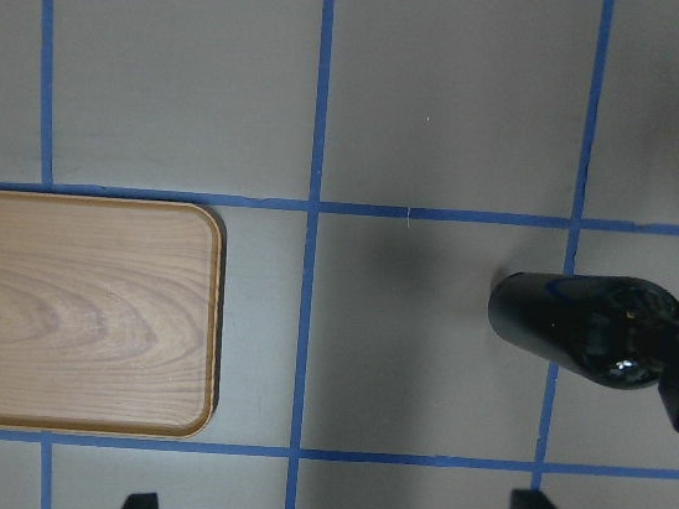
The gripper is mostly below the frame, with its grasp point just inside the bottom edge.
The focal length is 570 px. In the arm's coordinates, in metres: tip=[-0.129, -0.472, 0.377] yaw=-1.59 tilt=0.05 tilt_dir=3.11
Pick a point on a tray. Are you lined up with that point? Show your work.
Tray: pixel (47, 310)
Where the gripper would land: (299, 299)
Error right in the image ~ -0.236 m
Error up in the image ~ -0.008 m
Image right, in the arm's axes = (cos(yaw), sin(yaw)) = (cos(-1.59), sin(-1.59)) = (-0.019, -1.000)
Image up, in the arm's axes = (-sin(yaw), cos(yaw)) = (1.000, -0.019)
Move = error right * image right + error up * image up = -0.236 * (-0.019, -1.000) + (-0.008) * (1.000, -0.019) = (-0.004, 0.236) m
Goal = tip + move = (-0.129, -0.472) + (-0.004, 0.236) = (-0.133, -0.236) m
Distance to move = sqrt((-0.004)**2 + 0.236**2) = 0.236 m
Lined up (within 0.02 m)? 0.236 >= 0.02, so no
